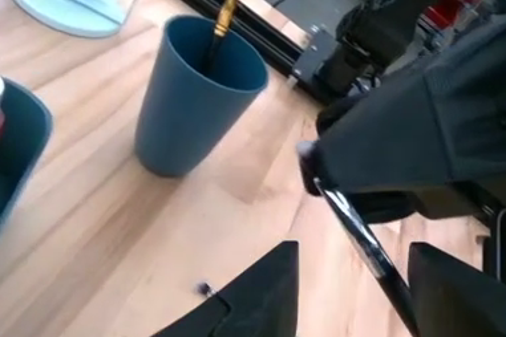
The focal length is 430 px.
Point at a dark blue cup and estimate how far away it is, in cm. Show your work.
Position in the image: (194, 104)
Opposite edges: (148, 87), (240, 113)
Size in pixels = √((240 − 148)² + (113 − 87)²) = 96 px
Real size ≈ 7.2 cm
Distance from the camera = focal length × real size / size in pixels = 430 × 7.2 / 96 = 32.2 cm
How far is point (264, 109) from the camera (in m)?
0.537
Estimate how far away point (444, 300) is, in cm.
8.3
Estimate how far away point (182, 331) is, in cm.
6.3
